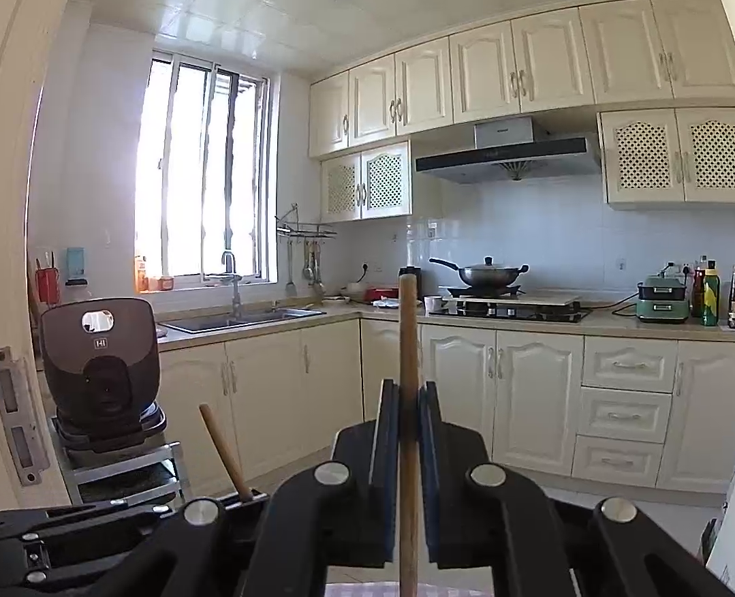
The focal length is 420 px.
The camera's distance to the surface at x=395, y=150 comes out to 8 feet.
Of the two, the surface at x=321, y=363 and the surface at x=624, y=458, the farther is the surface at x=321, y=363.
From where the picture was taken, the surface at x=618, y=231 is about 6 feet away.
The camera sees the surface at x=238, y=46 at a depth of 7 feet.
